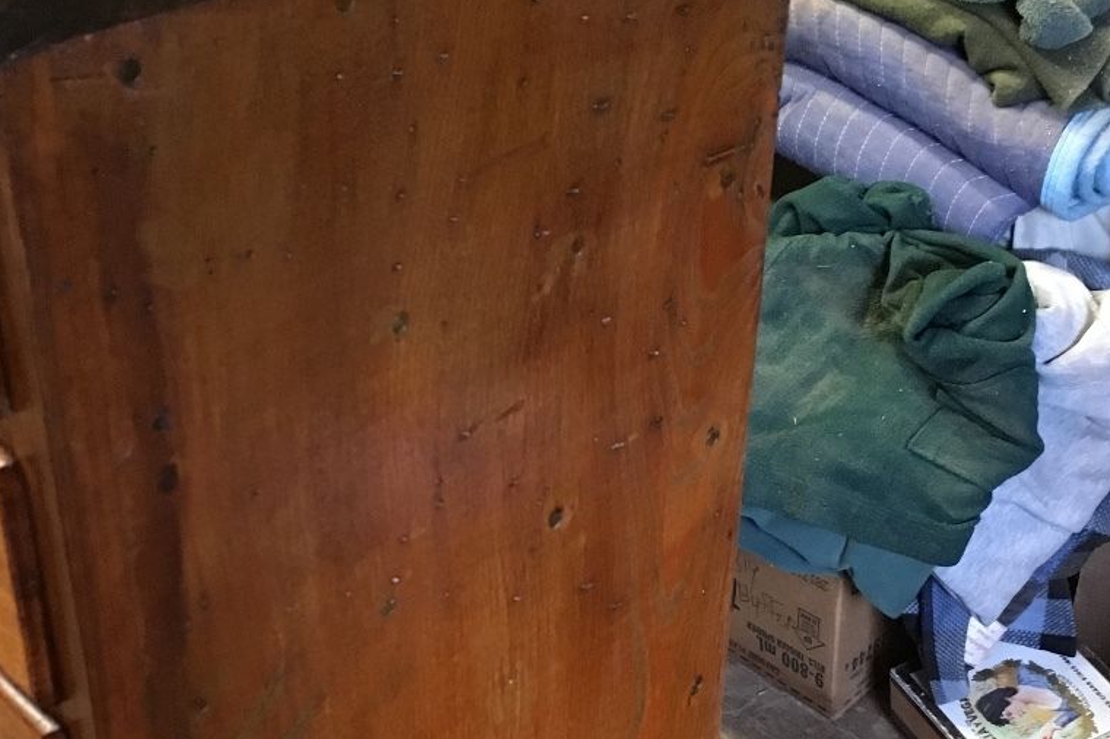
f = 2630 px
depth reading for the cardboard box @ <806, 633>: 9.1 feet.
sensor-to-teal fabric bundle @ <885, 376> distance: 8.5 feet.
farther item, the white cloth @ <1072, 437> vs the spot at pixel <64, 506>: The white cloth @ <1072, 437>.
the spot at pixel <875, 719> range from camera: 9.3 feet.
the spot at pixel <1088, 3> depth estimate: 8.2 feet.
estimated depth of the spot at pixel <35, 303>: 4.7 feet.
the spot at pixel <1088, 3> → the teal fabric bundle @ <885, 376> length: 1.3 feet.
